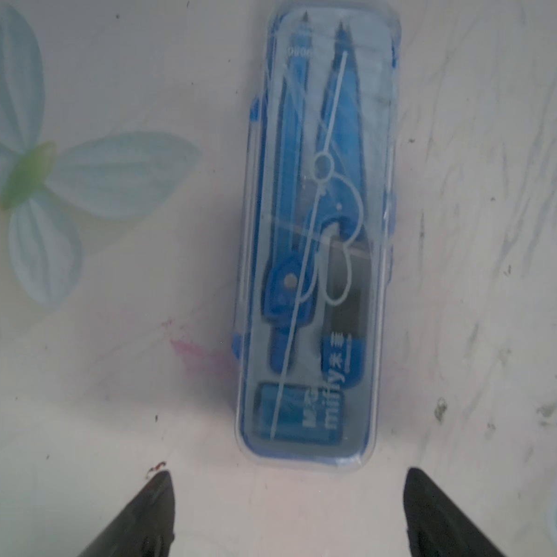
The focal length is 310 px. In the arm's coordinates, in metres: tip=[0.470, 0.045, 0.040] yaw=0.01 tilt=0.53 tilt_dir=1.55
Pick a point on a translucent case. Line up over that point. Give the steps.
Translucent case: pixel (299, 235)
Going straight down, the gripper lands at: (282, 444)
Gap right in the picture: about 0.006 m
Gap up in the picture: about 0.075 m
Picture right, in the arm's axes = (cos(yaw), sin(yaw)) = (cos(0.01), sin(0.01)) = (1.000, 0.010)
Picture up, in the arm's axes = (-sin(yaw), cos(yaw)) = (-0.010, 1.000)
Move = gap right * picture right + gap up * picture up = 0.006 * (1.000, 0.010) + 0.075 * (-0.010, 1.000) = (0.005, 0.075) m
Target = tip + move = (0.470, 0.045) + (0.005, 0.075) = (0.475, 0.120) m
Distance to move = sqrt(0.005^2 + 0.075^2) = 0.075 m
Lined up to begin with (within 0.02 m)? 0.075 >= 0.02, so no
